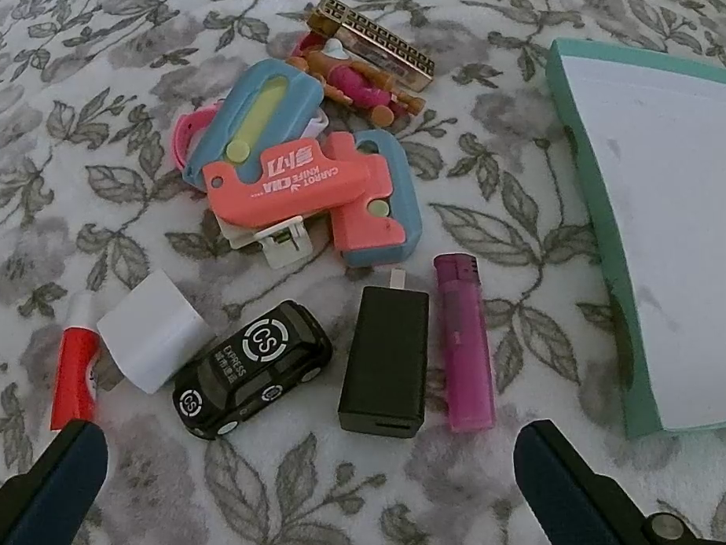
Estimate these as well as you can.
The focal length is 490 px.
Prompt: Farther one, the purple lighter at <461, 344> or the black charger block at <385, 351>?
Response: purple lighter

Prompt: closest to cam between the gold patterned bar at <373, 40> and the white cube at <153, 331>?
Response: white cube

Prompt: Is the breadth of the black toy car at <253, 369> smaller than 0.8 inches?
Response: Nope

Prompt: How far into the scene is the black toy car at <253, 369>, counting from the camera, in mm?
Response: 188

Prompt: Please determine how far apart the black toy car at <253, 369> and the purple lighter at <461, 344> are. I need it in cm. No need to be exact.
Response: 9

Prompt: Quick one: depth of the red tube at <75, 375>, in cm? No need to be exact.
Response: 20

